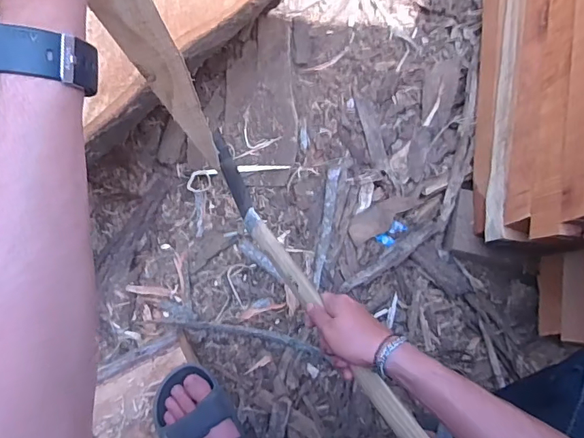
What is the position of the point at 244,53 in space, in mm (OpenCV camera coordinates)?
(-102, -341, 987)

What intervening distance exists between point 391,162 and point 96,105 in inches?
22.40

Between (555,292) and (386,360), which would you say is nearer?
(386,360)

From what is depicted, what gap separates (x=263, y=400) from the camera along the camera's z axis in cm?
86.3

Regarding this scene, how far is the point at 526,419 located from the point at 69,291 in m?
0.404

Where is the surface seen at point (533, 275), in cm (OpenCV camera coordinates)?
(46.0, 11.1, 90.2)

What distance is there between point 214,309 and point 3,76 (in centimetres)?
70.7

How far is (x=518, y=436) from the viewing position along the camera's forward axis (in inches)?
16.06

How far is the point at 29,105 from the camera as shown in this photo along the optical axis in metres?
0.226

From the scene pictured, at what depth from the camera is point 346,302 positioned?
21.08 inches

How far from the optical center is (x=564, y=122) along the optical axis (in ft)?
2.207

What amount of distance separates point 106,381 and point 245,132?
534mm

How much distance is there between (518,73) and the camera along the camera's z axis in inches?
32.36

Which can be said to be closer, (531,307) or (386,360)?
(386,360)

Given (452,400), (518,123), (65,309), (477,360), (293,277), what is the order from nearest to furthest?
(65,309) < (452,400) < (293,277) < (518,123) < (477,360)

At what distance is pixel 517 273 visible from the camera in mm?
912

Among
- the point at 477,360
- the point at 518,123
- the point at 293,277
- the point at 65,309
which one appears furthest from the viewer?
the point at 477,360

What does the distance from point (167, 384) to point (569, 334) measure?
0.636m

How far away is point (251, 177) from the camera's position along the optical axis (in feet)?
3.044

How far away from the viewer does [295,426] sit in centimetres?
86.1

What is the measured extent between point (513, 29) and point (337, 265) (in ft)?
1.742

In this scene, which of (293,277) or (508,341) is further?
(508,341)

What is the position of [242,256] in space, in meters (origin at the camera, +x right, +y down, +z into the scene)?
(-0.099, 0.075, 0.906)
